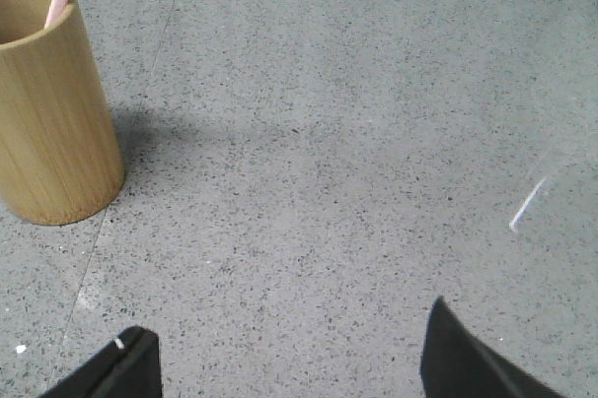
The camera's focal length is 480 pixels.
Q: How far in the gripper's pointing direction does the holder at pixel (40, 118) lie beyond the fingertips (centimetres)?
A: 15.2 cm
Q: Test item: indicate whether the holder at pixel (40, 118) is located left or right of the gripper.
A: left
